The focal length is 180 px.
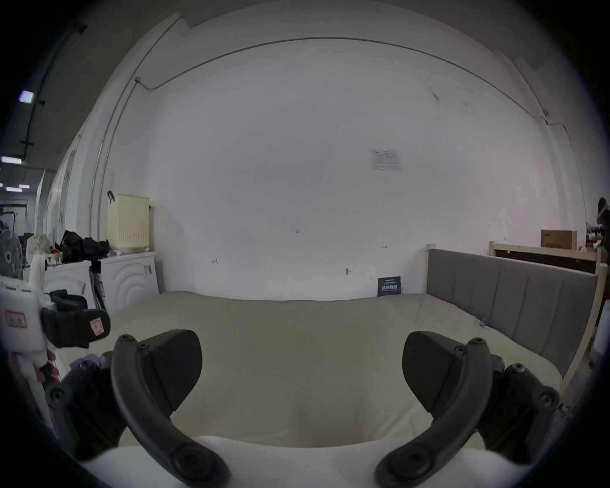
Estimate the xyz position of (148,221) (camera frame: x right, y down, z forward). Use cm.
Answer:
(-143.3, -21.1, 123.6)

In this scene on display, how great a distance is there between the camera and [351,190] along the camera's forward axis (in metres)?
1.19

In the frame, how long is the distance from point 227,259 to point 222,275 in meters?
0.13

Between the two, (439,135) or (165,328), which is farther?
(439,135)

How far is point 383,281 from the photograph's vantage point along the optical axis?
1.19 m

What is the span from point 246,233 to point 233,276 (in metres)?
0.33

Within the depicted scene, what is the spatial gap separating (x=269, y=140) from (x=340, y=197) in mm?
689

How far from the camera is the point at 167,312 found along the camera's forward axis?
825 millimetres

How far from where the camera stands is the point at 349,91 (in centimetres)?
114.2

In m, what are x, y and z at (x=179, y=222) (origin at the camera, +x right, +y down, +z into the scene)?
(-1.071, -0.185, 1.286)

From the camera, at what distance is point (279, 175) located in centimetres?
121.1

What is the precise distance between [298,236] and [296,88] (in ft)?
4.18

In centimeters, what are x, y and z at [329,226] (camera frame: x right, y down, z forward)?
(16.5, -11.9, 120.6)

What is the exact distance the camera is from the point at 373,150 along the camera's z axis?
3.808 feet

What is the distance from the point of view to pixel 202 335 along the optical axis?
656 mm

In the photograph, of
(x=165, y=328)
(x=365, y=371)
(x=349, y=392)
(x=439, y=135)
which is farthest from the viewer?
(x=439, y=135)

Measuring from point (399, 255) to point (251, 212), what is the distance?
1.10 meters

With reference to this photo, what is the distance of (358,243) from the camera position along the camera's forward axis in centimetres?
119.8

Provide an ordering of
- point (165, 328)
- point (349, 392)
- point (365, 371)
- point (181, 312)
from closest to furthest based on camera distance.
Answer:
point (349, 392)
point (365, 371)
point (165, 328)
point (181, 312)

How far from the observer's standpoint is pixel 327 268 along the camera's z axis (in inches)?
47.90

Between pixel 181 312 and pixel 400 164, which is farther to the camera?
pixel 400 164

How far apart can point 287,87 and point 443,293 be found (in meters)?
1.94
